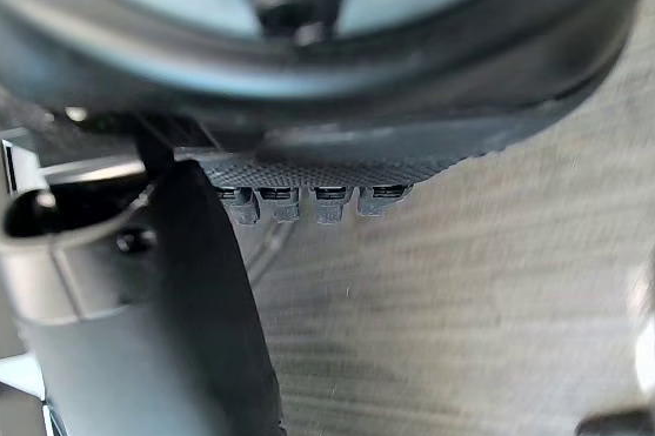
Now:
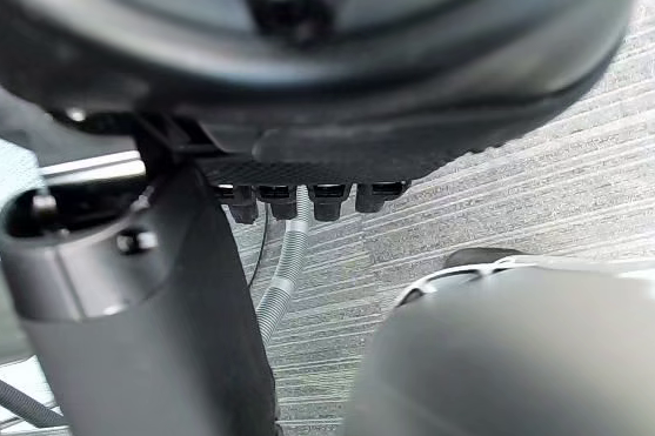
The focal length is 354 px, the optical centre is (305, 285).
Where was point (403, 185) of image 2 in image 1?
on the gripper
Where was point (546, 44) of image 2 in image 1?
on the gripper
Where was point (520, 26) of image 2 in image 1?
on the gripper
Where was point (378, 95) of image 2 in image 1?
on the gripper
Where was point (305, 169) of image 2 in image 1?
on the gripper
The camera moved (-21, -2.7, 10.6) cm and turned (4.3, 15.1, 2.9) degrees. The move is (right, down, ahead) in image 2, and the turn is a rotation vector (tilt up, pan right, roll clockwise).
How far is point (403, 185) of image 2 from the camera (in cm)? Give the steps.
In image 1: it moves with the camera, so can't triangulate
Depth by eye ≈ 9.5 cm
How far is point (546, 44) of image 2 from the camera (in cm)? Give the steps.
In image 1: it moves with the camera, so can't triangulate
Depth by eye ≈ 4.3 cm
